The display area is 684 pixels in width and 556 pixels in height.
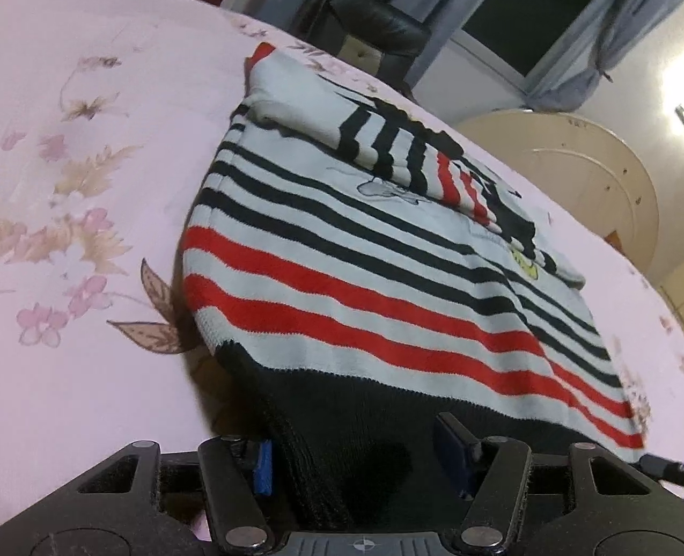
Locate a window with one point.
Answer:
(536, 7)

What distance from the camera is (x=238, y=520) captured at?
6.2 cm

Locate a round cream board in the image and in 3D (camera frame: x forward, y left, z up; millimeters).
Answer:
(579, 168), at (1926, -1319, 657)

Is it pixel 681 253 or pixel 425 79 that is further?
pixel 681 253

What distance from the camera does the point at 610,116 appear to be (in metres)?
1.722

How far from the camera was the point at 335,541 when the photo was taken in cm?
5.8

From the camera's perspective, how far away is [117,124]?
0.644 feet

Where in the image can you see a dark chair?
[375,23]

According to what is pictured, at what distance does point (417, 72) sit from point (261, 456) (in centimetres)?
177.6

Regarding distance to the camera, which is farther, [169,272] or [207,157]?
[207,157]

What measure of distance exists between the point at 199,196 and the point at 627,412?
0.396 metres

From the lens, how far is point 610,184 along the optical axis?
6.452 ft

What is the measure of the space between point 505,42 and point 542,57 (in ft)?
0.772

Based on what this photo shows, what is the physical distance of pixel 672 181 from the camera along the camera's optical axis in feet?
6.354

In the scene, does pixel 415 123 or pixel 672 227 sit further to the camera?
pixel 672 227

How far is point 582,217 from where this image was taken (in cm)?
213.2

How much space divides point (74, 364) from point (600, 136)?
7.863 ft

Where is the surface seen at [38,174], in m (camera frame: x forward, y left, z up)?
(0.144, 0.142, 0.053)

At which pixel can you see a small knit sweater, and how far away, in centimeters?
(365, 254), 22.3 centimeters

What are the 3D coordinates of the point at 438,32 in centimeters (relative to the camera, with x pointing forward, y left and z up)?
(145.9, -38.9, 107.0)

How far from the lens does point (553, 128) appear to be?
5.881ft

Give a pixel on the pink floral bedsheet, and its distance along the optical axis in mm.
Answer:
[43, 168], 147 mm
